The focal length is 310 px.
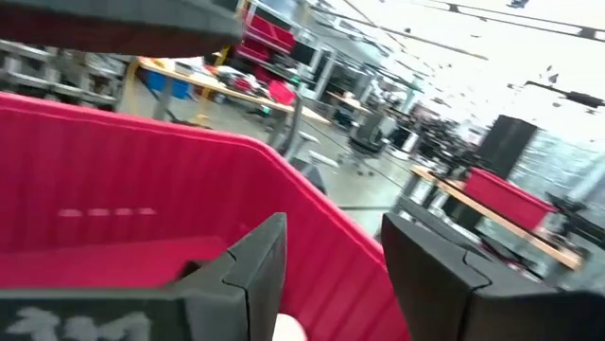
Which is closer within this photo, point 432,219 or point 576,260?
point 576,260

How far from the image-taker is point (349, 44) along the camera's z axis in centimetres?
565.9

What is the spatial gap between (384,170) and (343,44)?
8.078 feet

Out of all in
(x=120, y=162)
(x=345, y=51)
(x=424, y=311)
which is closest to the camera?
(x=424, y=311)

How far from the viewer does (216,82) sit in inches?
89.75

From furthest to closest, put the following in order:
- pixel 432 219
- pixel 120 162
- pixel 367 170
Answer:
pixel 367 170
pixel 432 219
pixel 120 162

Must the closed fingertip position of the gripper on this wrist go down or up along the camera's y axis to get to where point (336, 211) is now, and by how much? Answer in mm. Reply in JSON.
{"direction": "down", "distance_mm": 35}

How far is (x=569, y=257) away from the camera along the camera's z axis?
1882mm

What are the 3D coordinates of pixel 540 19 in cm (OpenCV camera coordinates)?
(220.6, -141.7, 282.3)

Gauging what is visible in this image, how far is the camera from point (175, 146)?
0.436m

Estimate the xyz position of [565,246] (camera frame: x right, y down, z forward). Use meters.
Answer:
(1.797, 0.514, 2.074)

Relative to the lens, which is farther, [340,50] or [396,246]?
[340,50]

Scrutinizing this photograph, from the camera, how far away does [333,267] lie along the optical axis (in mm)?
396

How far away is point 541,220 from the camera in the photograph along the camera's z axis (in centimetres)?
199.4

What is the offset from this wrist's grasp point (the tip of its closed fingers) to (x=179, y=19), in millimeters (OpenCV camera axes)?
(-99, -127, 107)

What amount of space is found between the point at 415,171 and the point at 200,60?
194.9cm

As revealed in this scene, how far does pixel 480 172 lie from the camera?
2.247 m

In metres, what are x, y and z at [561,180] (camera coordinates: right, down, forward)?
(2.901, 0.100, 3.409)

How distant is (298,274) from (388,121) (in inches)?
182.15

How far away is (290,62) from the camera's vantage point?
4.693 m

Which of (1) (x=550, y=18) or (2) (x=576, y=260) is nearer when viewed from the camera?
(2) (x=576, y=260)

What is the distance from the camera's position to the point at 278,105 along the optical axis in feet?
8.638

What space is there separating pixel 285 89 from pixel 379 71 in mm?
3486

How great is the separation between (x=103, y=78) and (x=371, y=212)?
2.706m

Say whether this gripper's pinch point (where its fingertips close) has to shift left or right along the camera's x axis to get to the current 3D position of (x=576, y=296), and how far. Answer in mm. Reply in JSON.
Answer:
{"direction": "right", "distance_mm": 23}

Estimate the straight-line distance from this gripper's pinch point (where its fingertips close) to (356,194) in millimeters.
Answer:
3663

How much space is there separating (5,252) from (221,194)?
282 mm
